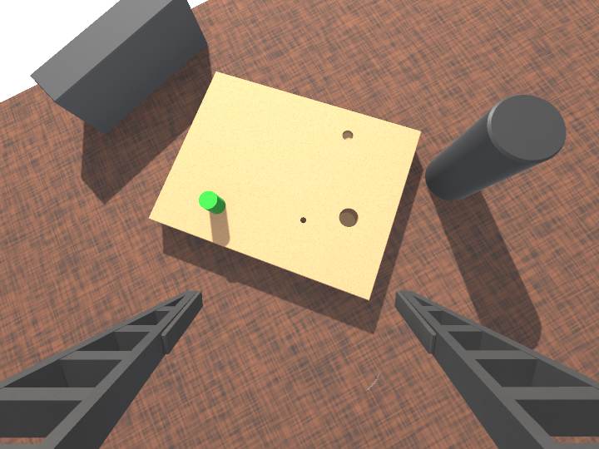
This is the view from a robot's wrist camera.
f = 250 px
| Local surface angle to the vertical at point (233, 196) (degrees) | 90° |
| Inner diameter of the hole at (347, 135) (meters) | 0.01 m |
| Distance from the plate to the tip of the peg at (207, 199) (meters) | 0.02 m |
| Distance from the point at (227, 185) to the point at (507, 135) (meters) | 0.18 m |
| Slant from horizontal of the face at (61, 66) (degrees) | 0° |
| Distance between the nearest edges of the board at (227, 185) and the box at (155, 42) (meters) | 0.05 m |
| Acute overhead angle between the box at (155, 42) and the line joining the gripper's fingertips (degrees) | 46° |
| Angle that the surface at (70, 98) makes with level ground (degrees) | 90° |
